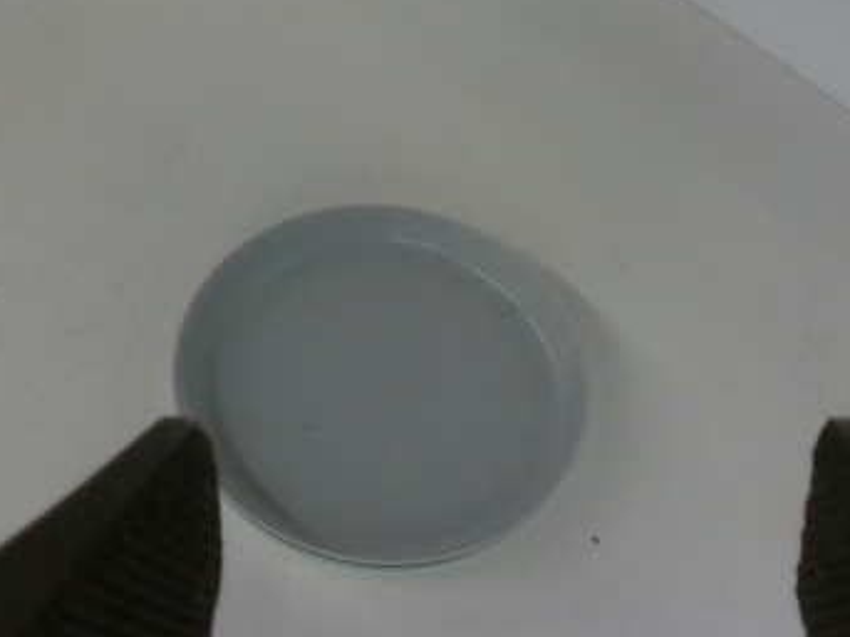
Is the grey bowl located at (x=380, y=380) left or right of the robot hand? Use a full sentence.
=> The grey bowl located at (x=380, y=380) lies to the gripper's left.
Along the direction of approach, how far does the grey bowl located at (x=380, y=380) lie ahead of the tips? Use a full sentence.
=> The gripper's remaining advance to be level with the grey bowl located at (x=380, y=380) is 14.2 in.
